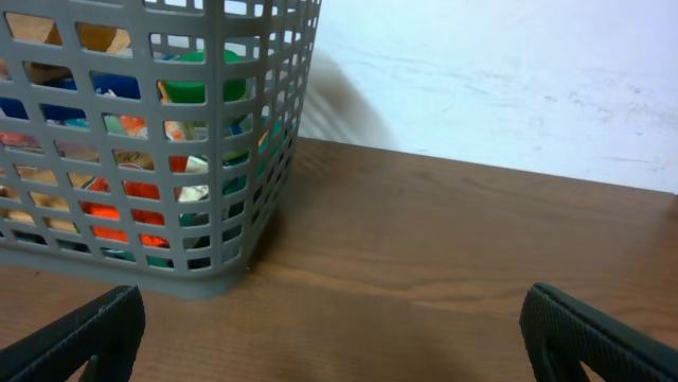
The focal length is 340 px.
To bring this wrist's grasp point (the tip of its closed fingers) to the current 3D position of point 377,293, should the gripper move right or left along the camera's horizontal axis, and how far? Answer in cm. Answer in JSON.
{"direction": "right", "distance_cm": 4.0}

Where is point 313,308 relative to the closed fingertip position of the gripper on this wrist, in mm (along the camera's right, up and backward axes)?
(-20, -70, -209)

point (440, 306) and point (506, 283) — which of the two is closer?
point (440, 306)

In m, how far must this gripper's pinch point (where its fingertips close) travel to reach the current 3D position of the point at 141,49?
0.155

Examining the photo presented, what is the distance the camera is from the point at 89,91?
180mm

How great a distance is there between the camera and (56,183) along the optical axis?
8.84 inches

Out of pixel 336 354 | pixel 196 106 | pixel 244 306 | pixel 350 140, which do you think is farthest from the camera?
pixel 350 140

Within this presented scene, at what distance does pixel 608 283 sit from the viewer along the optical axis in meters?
0.376

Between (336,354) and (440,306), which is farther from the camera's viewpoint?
(440,306)

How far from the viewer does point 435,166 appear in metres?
0.589

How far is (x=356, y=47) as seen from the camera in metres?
0.547

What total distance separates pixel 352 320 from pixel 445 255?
148mm

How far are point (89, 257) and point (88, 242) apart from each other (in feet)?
0.076

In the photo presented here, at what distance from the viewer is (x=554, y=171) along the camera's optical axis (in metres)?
0.610

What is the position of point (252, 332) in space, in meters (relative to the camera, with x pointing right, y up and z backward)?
(-0.067, -0.115, -0.276)

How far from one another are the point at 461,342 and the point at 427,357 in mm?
37

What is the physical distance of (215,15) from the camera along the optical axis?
161mm

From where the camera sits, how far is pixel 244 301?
30.0cm

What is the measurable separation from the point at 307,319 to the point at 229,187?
0.132 meters

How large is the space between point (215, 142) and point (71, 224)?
0.142 m

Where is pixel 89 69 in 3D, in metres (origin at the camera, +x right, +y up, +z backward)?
(-0.126, 0.061, -0.173)

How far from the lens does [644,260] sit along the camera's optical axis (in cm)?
42.1

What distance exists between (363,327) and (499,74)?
0.454 meters

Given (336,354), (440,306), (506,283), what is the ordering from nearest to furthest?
1. (336,354)
2. (440,306)
3. (506,283)

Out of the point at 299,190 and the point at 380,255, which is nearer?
the point at 380,255

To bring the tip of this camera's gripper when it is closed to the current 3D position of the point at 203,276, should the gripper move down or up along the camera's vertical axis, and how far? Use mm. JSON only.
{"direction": "down", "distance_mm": 34}

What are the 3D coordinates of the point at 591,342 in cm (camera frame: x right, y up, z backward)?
(4.9, -2.9, -6.6)
